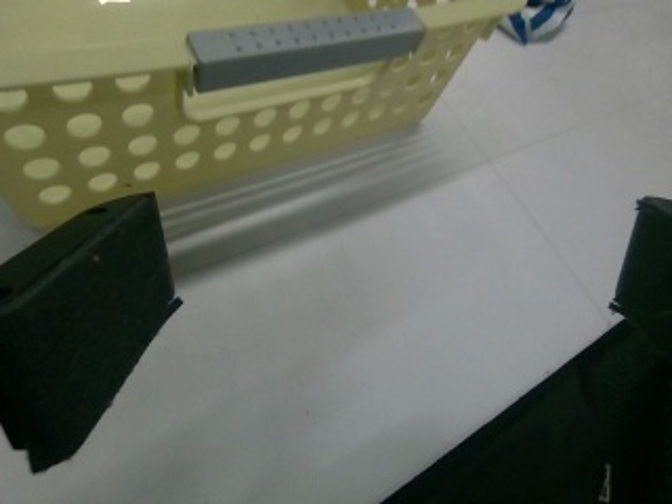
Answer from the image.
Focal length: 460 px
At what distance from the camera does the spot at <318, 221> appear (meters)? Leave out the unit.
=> 0.204
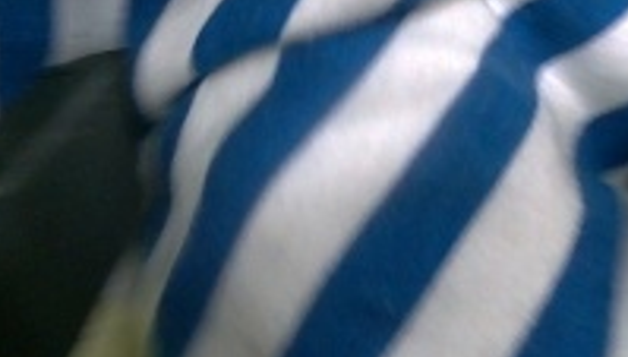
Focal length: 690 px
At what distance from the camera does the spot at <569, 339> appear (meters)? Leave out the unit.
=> 0.065
